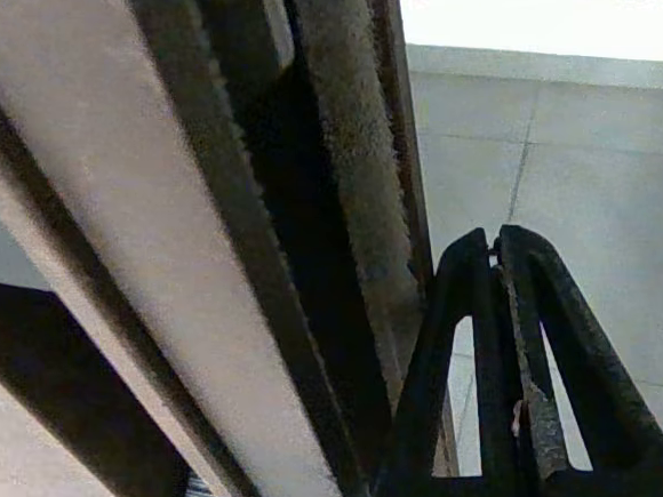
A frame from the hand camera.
Input: Report the depth value at point (613, 77). I need it in centimetres. Use a full sentence.
Output: The range from the camera to point (613, 77) is 159cm.
Input: point (488, 130) further than 100cm from cam
Reply YES or NO.
Output: YES
Input: In this picture, how far from the camera is point (526, 89)? I need it in centimetres. Use a full sentence.
Output: Point (526, 89) is at a depth of 161cm.
